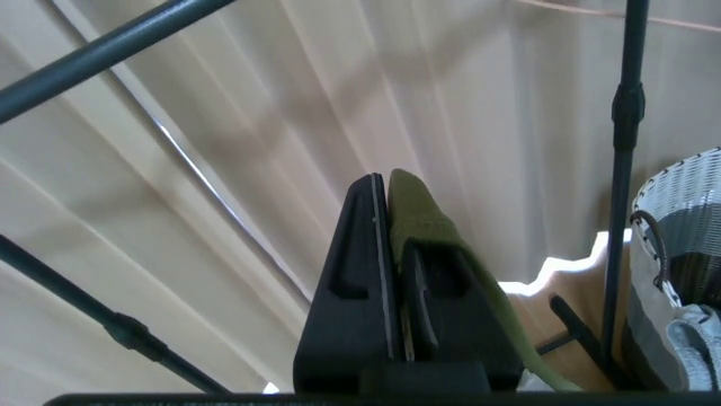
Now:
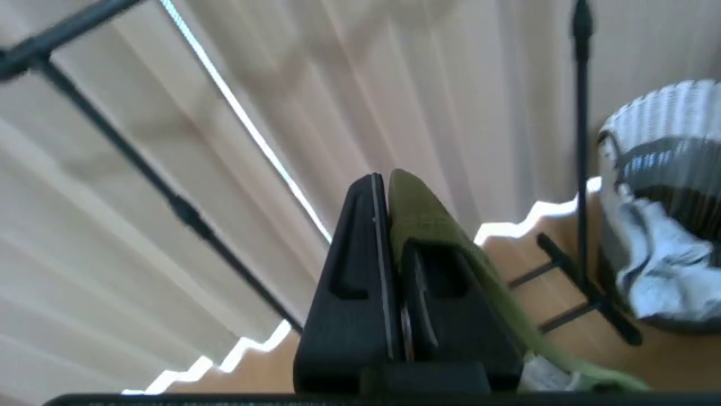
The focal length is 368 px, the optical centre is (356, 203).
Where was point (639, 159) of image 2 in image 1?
[672, 227]
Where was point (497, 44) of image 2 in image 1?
[512, 106]
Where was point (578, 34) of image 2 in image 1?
[619, 119]
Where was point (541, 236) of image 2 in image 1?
[555, 299]
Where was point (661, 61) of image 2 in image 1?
[700, 120]
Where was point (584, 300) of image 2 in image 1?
[607, 384]
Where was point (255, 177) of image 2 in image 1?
[228, 254]
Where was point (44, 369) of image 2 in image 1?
out of view
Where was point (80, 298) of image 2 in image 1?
[26, 383]
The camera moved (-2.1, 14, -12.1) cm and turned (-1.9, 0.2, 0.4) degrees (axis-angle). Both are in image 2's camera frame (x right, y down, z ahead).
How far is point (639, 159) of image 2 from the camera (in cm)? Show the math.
Same point in image 1: (672, 227)
Lens distortion: small
Without the rotation = (672, 227) rotated by (1.9, -0.2, -0.4) degrees = (669, 213)
Shift in y = 213 - 159 = 54 px
Pixels from centre = 213 - 203 = 10 px
Depth = (focal length * move down - pixels from centre * move ahead) / shift = (368 * 14 - 10 * (-12.1)) / 54 = (5152 - (-121)) / 54 = 5273 / 54 = 97.6 cm
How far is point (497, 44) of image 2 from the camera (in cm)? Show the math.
Same point in image 1: (512, 106)
Lens distortion: small
Without the rotation = (512, 106) rotated by (1.9, -0.2, -0.4) degrees = (511, 92)
Shift in y = 92 - 44 = 48 px
Pixels from centre = 92 - 203 = -111 px
Depth = (focal length * move down - pixels from centre * move ahead) / shift = (368 * 14 - (-111) * (-12.1)) / 48 = (5152 - 1343.1) / 48 = 3808.9 / 48 = 79.4 cm
